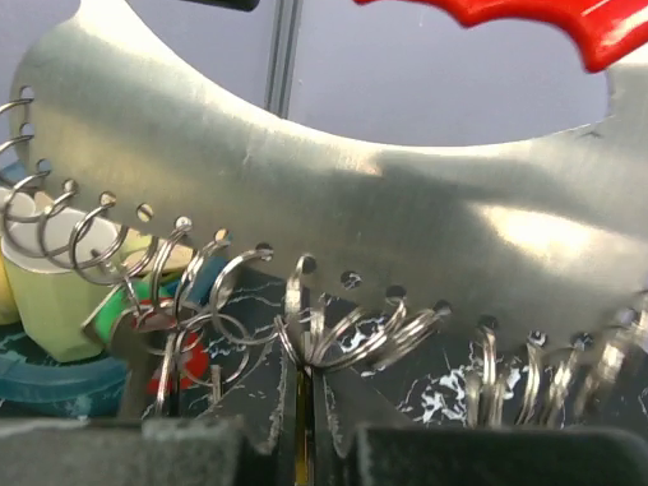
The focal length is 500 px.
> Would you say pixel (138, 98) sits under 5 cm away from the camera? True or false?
false
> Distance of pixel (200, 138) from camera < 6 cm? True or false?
false
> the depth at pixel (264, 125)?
about 10.6 cm
